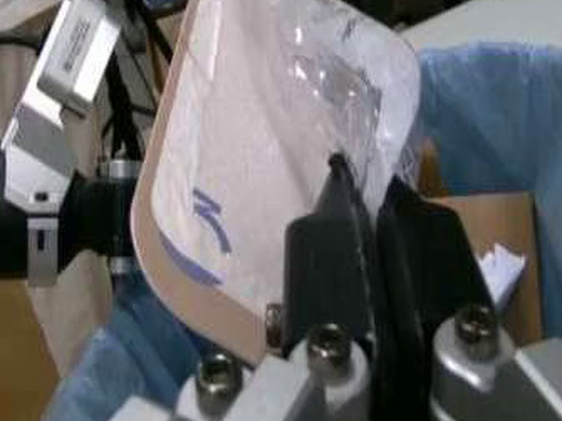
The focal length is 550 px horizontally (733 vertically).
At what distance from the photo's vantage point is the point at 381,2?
2.38 meters

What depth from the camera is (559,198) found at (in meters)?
0.24

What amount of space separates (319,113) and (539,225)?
155 mm

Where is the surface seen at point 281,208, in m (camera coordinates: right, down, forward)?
(0.000, 0.000, 0.152)

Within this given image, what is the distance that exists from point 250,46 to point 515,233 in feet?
0.52

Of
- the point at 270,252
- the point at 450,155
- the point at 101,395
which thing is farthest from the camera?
the point at 450,155

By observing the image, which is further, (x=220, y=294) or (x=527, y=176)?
(x=527, y=176)

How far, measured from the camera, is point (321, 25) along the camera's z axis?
0.526 feet

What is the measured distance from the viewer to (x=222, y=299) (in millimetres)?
154

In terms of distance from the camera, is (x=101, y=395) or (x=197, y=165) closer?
(x=197, y=165)

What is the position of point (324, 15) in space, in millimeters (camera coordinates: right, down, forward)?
(13, -44, 161)

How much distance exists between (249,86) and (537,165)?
158mm

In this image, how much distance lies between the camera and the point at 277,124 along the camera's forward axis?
0.16 meters

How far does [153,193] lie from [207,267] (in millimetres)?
24

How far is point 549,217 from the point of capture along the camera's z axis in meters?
0.25

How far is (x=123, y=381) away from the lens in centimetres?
24.1

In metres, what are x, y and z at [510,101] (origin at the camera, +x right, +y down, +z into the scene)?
(0.109, -0.039, 0.251)

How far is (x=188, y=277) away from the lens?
0.16m

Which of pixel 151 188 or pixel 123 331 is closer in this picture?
pixel 151 188

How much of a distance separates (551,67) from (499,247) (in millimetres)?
66

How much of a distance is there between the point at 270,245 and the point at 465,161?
0.538ft

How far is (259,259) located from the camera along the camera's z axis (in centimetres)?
15.3

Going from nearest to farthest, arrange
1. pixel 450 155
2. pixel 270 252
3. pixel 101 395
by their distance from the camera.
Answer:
1. pixel 270 252
2. pixel 101 395
3. pixel 450 155
